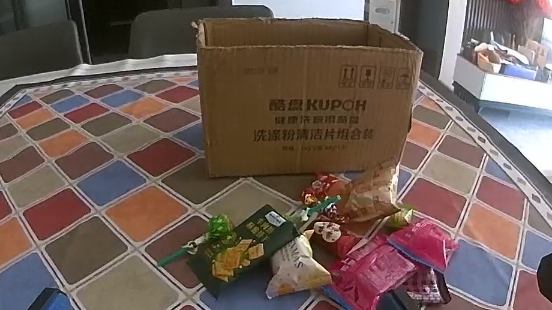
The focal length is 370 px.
### Out of the white packet seen at column 297, row 270 and the open cardboard box seen at column 305, row 96, which is the smaller object in actual size?
the white packet

### In the picture, would the dark green packet seen at column 242, row 252 be moved right or left to get to the gold bag seen at column 372, row 195?
right

